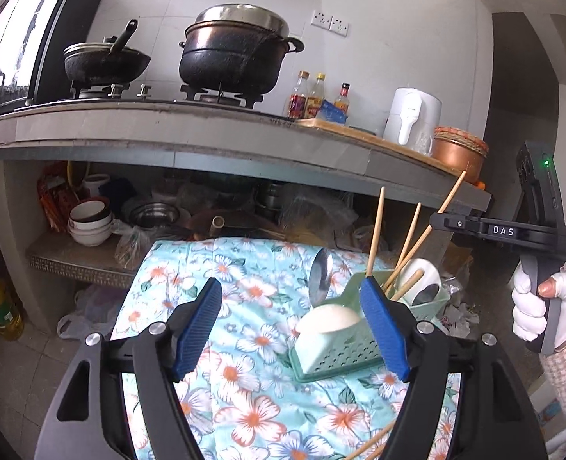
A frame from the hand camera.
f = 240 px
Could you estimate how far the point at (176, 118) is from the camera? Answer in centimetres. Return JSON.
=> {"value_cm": 34.5}
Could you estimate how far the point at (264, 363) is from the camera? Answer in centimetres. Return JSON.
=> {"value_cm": 27.1}
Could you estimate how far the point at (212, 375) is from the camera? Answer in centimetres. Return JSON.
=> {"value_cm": 23.2}
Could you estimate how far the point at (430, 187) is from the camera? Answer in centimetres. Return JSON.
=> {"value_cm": 53.2}
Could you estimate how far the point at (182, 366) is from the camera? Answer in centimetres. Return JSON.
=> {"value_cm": 6.5}
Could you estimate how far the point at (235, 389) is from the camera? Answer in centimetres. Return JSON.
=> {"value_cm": 22.3}
